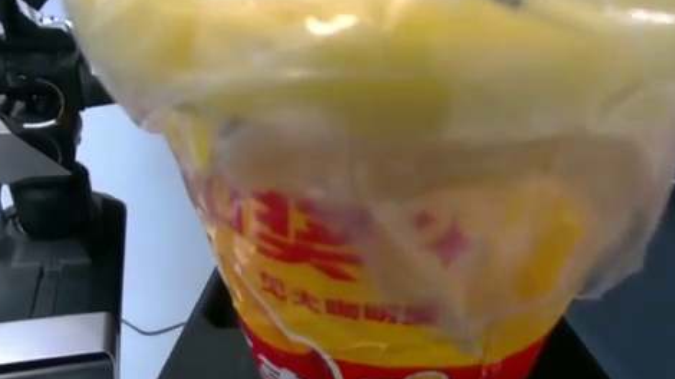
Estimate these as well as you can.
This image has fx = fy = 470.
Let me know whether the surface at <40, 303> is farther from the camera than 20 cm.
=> Yes.
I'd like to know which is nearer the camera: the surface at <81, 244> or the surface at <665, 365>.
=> The surface at <665, 365>, it seems.
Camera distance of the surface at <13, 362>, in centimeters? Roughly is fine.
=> Looks like 38 cm.
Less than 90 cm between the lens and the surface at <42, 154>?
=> Yes.
